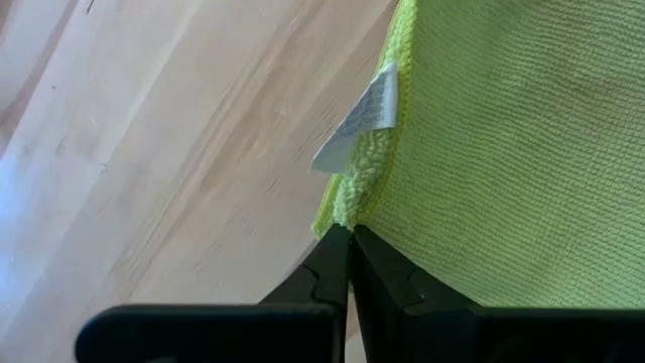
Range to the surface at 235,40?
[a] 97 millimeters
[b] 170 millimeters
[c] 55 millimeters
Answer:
b
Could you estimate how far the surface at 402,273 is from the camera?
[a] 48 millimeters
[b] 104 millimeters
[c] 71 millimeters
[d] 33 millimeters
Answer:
c
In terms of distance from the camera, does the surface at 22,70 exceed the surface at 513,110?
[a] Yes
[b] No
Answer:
a
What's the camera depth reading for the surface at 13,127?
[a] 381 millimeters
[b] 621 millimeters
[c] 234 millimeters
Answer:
c
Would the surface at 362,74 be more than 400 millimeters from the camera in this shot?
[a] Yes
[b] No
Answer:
b
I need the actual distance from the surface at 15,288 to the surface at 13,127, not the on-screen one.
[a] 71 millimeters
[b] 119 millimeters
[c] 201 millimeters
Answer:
b
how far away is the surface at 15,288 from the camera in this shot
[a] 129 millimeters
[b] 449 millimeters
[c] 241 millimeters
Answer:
c
